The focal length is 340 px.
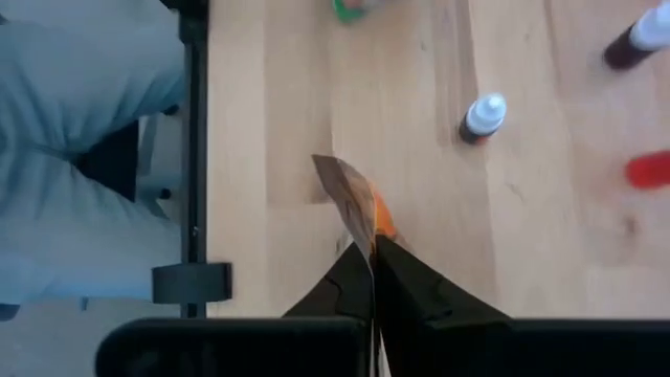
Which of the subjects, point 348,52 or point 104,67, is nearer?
point 348,52

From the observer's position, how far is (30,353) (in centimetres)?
108.5

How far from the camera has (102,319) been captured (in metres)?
1.056

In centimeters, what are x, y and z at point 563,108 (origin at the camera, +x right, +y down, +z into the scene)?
(13.4, -4.9, 19.8)

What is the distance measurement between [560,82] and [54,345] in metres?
1.464

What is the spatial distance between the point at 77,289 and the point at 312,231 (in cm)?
57.1

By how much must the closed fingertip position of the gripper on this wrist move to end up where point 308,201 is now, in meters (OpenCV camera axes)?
(-0.029, -0.012, 0.115)

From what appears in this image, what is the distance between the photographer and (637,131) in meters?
0.189

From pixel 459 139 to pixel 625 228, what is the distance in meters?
0.102

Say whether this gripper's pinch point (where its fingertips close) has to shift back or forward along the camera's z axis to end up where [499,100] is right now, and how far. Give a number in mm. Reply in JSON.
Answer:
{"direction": "forward", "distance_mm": 59}

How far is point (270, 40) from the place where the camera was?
242mm

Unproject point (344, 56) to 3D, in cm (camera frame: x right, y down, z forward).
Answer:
(0.6, -9.1, 22.9)

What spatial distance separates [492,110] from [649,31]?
3.36 inches

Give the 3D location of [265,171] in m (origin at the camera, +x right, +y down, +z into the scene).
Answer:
(-0.048, -0.014, 0.232)

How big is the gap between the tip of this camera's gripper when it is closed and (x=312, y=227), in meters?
0.115

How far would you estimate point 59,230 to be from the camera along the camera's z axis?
0.543 meters

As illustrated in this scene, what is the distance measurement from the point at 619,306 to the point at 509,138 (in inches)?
4.26

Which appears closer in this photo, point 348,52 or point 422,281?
point 422,281

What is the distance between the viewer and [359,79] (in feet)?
0.739

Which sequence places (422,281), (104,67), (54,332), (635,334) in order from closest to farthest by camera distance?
(635,334)
(422,281)
(104,67)
(54,332)

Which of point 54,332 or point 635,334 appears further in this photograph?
point 54,332

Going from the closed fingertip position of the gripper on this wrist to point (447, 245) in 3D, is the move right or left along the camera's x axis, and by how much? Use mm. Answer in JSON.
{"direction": "right", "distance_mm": 56}

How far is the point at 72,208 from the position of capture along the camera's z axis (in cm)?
55.8

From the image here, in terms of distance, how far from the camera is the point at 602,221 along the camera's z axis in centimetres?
18.8

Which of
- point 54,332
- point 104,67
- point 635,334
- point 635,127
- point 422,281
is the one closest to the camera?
point 635,334

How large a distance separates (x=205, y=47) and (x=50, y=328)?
1291 mm

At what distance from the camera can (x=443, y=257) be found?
0.203 meters
